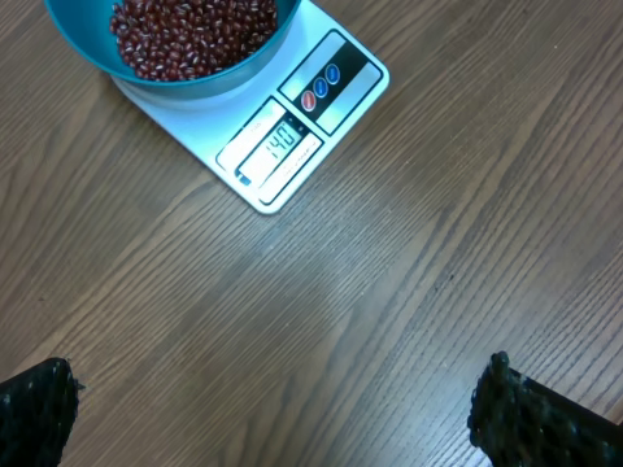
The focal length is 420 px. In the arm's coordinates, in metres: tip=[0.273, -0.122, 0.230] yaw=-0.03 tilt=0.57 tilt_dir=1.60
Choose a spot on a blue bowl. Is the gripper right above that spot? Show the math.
Blue bowl: at (86, 34)
Spot straight below the gripper: (292, 313)
Error right in the image ≈ -0.136 m
Error up in the image ≈ 0.184 m
Image right, in the arm's axes = (cos(yaw), sin(yaw)) = (cos(-0.03), sin(-0.03)) = (1.000, -0.030)
Image up, in the arm's axes = (-sin(yaw), cos(yaw)) = (0.030, 1.000)
Move = error right * image right + error up * image up = -0.136 * (1.000, -0.030) + 0.184 * (0.030, 1.000) = (-0.130, 0.188) m
Goal = tip + move = (0.273, -0.122) + (-0.130, 0.188) = (0.143, 0.066) m
Length of the move = sqrt((-0.130)^2 + 0.188^2) = 0.229 m
Lined up (within 0.02 m)? 0.229 >= 0.02, so no
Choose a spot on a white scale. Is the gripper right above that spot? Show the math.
White scale: at (261, 131)
Spot straight below the gripper: (292, 313)
Error right in the image ≈ -0.024 m
Error up in the image ≈ 0.138 m
Image right, in the arm's axes = (cos(yaw), sin(yaw)) = (cos(-0.03), sin(-0.03)) = (1.000, -0.030)
Image up, in the arm's axes = (-sin(yaw), cos(yaw)) = (0.030, 1.000)
Move = error right * image right + error up * image up = -0.024 * (1.000, -0.030) + 0.138 * (0.030, 1.000) = (-0.020, 0.139) m
Goal = tip + move = (0.273, -0.122) + (-0.020, 0.139) = (0.253, 0.017) m
Length of the move = sqrt((-0.020)^2 + 0.139^2) = 0.140 m
Lined up (within 0.02 m)? 0.140 >= 0.02, so no
